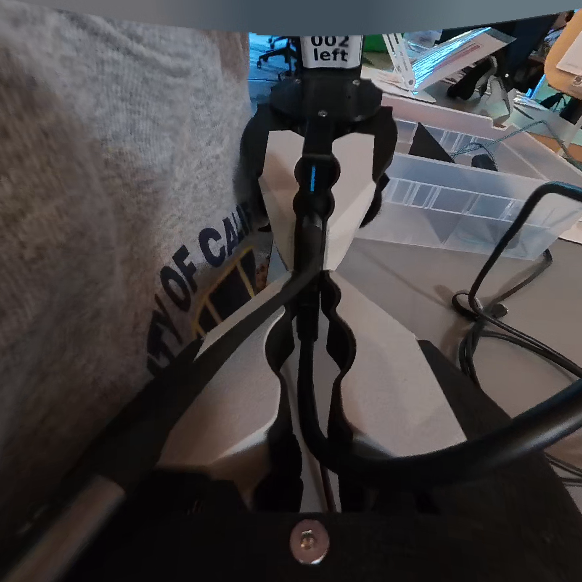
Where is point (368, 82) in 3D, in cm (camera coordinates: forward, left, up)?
(23.4, -5.4, 14.1)

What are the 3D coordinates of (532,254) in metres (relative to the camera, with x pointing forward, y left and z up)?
(0.404, -0.302, 0.045)

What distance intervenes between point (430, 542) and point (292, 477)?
15.8cm

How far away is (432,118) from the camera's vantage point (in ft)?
1.574

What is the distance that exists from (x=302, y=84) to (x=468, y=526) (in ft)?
0.842

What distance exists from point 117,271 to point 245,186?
11.7 cm

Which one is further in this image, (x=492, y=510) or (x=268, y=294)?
(x=268, y=294)

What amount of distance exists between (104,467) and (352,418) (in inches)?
1.94

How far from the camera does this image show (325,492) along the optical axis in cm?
18.4

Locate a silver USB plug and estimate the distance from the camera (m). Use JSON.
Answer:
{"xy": [57, 549], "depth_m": 0.054}

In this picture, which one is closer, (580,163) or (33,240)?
(33,240)

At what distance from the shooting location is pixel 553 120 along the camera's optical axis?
892mm

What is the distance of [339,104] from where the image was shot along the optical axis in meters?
0.221

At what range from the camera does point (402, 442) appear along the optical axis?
0.066m

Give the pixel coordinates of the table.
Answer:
(559, 381)

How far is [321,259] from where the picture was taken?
14.5cm

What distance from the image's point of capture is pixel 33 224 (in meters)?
0.071

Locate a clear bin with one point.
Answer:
[477,199]

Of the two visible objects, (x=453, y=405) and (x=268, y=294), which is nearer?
(x=453, y=405)

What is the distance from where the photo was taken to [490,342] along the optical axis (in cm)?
29.5
